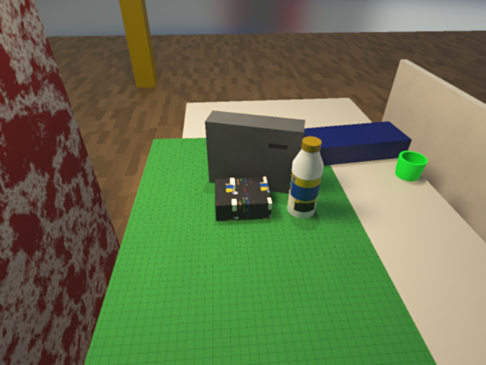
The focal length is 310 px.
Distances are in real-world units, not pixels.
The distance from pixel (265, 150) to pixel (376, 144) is 0.281 meters.
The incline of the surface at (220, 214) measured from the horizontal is 90°.
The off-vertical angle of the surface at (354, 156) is 0°.
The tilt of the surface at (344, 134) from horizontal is 0°.
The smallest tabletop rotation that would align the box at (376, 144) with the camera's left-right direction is 11°.
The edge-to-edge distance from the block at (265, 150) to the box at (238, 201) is 0.005 meters.
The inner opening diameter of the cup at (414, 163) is 0.046 meters.
